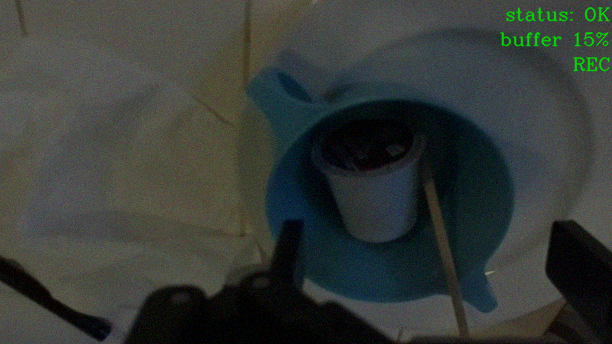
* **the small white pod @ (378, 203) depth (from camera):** 19.3 centimetres
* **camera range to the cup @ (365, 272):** 20.6 centimetres
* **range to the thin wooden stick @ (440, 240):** 19.2 centimetres
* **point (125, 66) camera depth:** 23.9 centimetres
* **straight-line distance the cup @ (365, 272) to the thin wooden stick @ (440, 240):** 3.7 centimetres
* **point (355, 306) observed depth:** 27.9 centimetres
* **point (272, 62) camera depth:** 20.7 centimetres
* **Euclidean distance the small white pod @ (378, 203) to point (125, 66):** 14.5 centimetres
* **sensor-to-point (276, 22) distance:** 22.1 centimetres
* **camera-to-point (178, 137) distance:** 25.4 centimetres
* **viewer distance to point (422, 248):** 20.7 centimetres
